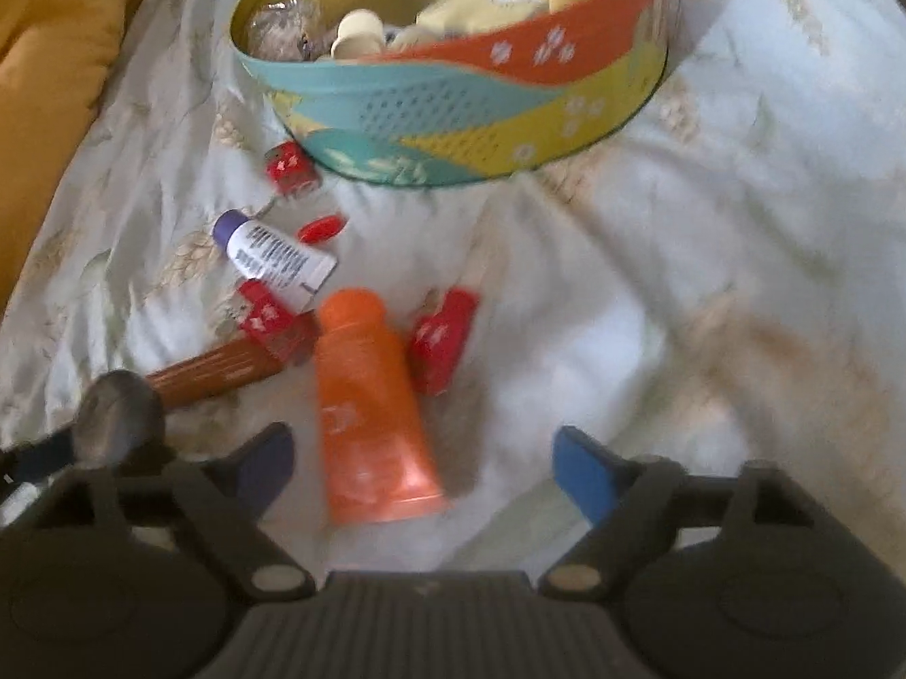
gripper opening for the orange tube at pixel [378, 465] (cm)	3.8
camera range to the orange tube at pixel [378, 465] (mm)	180
